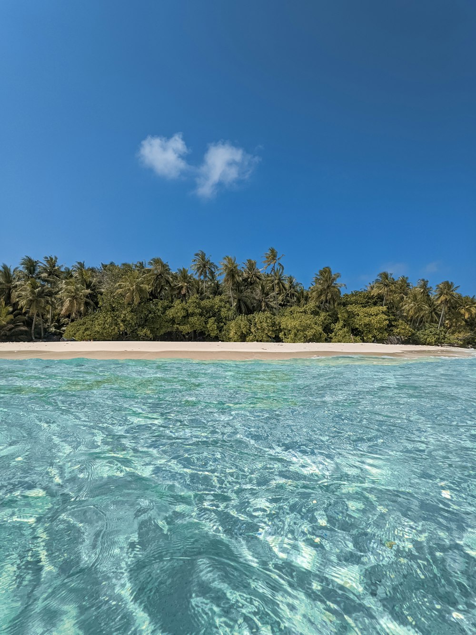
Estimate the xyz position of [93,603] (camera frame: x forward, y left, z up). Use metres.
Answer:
(2.09, 1.02, -2.02)

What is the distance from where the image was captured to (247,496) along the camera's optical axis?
11.3ft

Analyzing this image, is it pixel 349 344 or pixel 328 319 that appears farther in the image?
pixel 328 319

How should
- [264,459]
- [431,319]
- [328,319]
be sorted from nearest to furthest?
[264,459], [328,319], [431,319]

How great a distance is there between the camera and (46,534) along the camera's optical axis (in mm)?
2762

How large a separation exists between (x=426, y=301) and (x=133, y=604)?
165 feet

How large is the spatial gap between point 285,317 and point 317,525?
107 feet

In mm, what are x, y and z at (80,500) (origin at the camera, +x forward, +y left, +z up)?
(3301, 1758, -2048)

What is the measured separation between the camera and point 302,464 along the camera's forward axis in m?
4.22

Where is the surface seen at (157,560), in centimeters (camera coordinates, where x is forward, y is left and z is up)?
(248, 67, -204)

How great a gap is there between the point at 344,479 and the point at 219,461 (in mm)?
1709

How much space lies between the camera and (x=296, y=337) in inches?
1292

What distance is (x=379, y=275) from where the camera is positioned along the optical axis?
46875mm

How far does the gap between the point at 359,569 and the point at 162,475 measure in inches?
97.9

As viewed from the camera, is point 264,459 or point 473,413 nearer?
point 264,459

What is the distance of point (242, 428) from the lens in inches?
219

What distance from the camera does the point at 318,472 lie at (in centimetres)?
398

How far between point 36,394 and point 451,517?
9039 mm

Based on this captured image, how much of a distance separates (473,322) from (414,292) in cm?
1159

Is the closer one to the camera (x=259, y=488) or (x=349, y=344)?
(x=259, y=488)

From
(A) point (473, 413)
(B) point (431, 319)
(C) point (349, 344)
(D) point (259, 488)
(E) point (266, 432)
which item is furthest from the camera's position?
(B) point (431, 319)

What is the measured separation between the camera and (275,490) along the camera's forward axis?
139 inches

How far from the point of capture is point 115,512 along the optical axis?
10.1 feet
